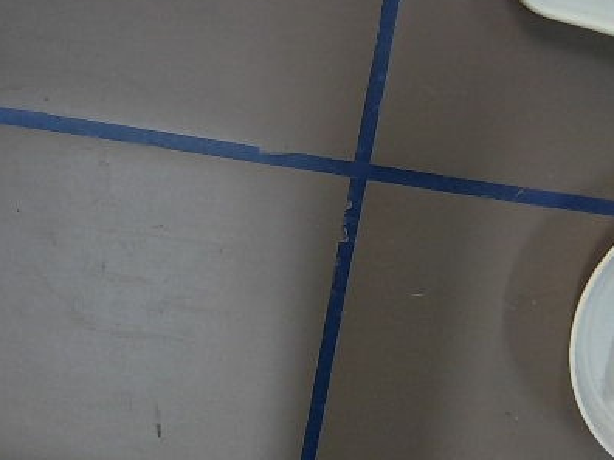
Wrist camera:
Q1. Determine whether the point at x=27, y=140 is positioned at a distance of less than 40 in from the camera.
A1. yep

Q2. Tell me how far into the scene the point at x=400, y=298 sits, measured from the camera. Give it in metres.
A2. The camera is 0.468 m from the point at x=400, y=298.

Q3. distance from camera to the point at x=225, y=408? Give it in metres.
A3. It's about 0.479 m away.

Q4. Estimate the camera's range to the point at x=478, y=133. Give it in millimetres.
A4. 449 mm.

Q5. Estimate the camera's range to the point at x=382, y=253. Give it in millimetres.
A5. Around 462 mm.

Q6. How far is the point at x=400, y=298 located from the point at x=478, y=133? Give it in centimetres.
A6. It's about 11.5 cm.

